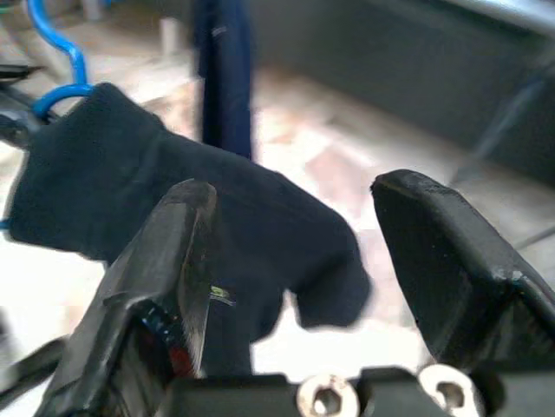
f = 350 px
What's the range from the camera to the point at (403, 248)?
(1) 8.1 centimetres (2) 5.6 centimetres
1

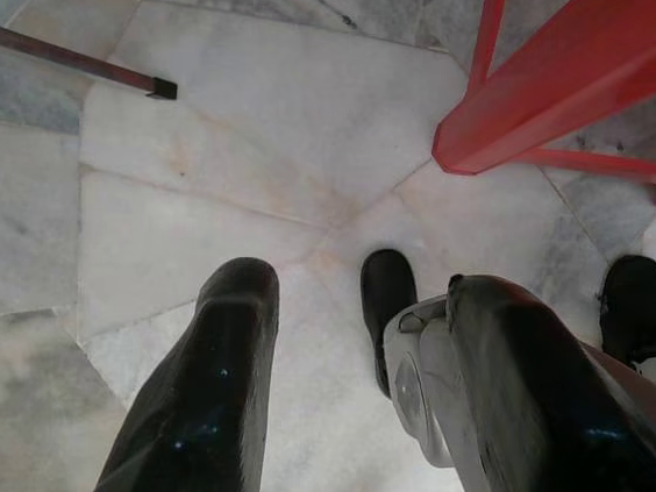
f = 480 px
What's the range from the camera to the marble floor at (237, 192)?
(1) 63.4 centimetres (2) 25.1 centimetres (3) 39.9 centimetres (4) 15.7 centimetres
1

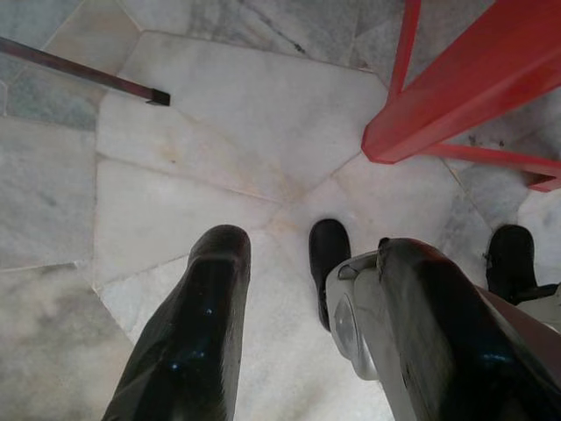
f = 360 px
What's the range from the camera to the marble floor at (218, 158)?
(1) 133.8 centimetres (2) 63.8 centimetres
2

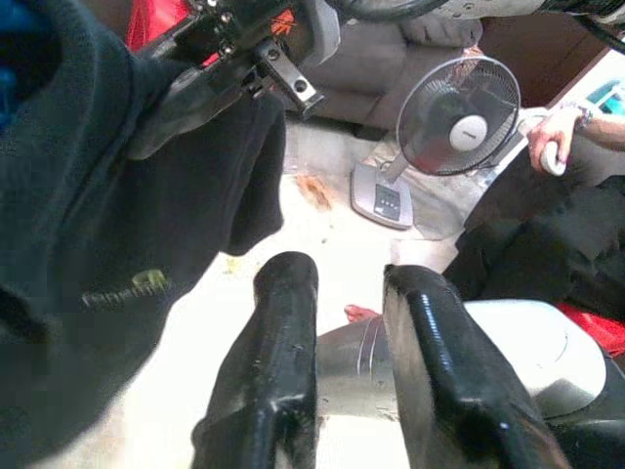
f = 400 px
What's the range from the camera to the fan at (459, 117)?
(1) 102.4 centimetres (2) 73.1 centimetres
1

